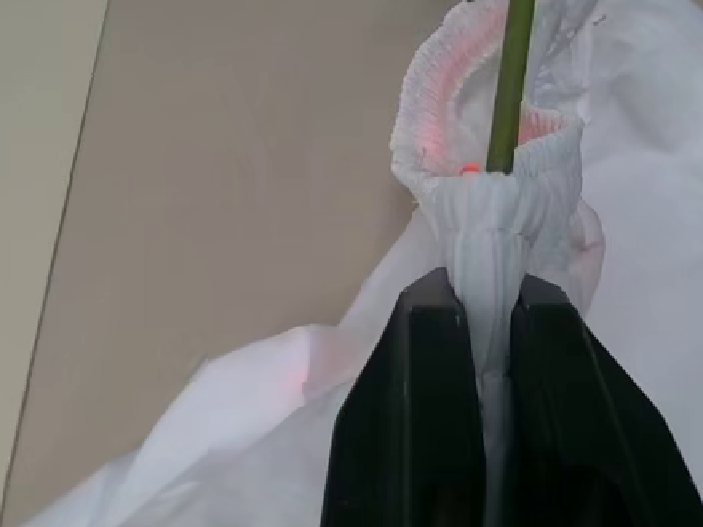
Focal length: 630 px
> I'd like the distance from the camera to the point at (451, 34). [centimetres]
The camera is 12.8 cm from the point at (451, 34).
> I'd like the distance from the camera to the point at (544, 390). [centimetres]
The camera is 6.6 cm from the point at (544, 390).
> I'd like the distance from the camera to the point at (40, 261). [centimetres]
The camera is 31.1 cm from the point at (40, 261).
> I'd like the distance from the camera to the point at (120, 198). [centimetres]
The camera is 31.6 cm from the point at (120, 198).
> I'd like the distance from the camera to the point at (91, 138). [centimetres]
The camera is 33.9 cm from the point at (91, 138).
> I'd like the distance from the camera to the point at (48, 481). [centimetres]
The camera is 26.1 cm from the point at (48, 481).
